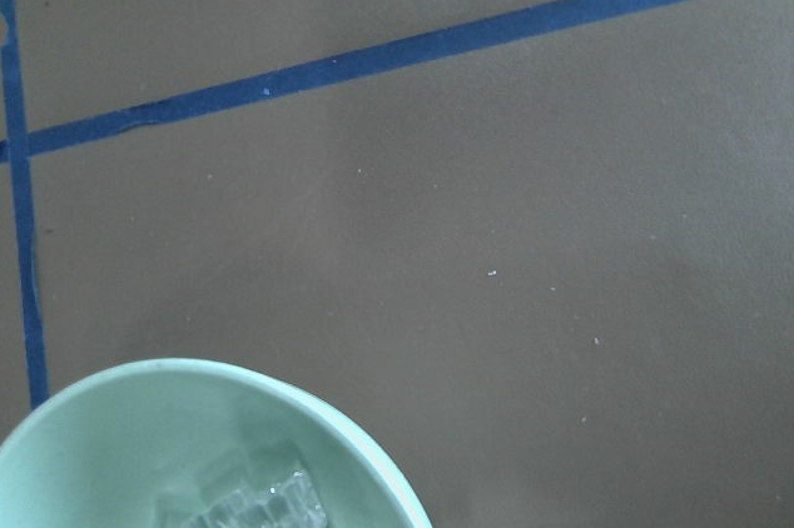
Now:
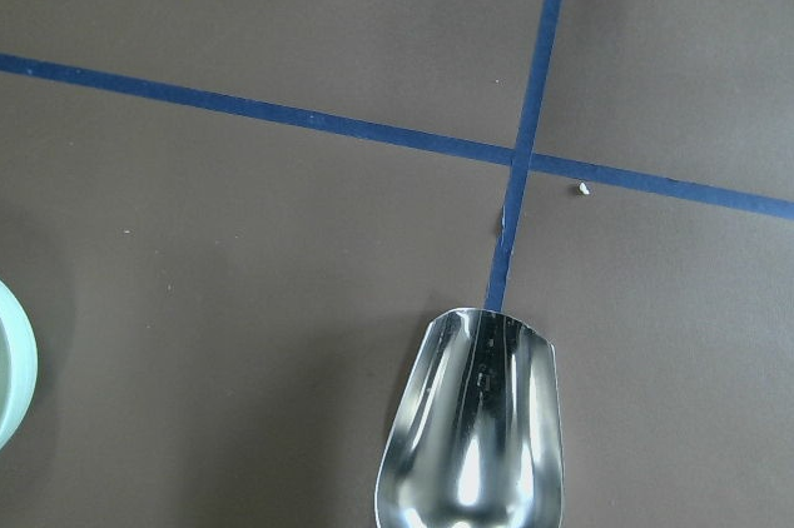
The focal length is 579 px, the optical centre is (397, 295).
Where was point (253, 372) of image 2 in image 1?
out of view
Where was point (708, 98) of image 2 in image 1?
out of view
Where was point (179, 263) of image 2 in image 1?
[600, 292]
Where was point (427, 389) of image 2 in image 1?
out of view
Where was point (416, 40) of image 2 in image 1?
out of view
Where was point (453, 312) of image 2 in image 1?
out of view
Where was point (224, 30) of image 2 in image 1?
out of view
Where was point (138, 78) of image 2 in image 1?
[428, 32]
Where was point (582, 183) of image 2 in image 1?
out of view
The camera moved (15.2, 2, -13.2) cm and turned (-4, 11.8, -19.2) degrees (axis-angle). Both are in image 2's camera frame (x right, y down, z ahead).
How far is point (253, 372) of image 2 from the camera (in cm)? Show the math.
In image 1: out of view, so can't triangulate
Depth ≈ 33.4 cm
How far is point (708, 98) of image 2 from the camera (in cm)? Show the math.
In image 1: out of view, so can't triangulate
Depth ≈ 33.3 cm
